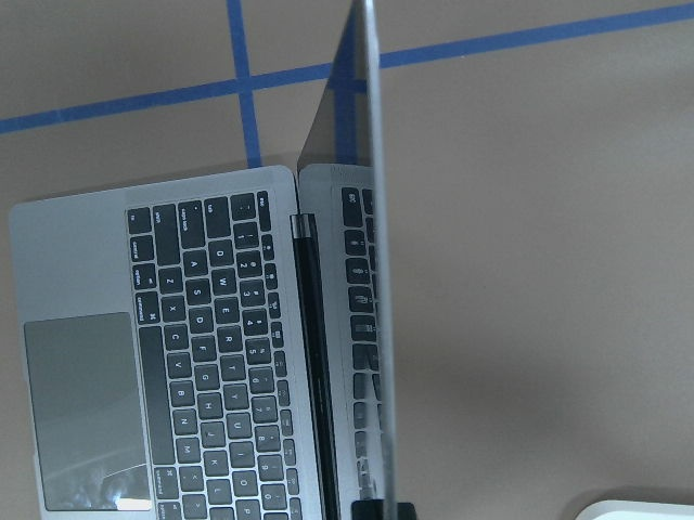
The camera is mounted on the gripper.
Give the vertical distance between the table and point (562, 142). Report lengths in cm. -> 0.0 centimetres.
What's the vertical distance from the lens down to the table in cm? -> 34.0 centimetres.
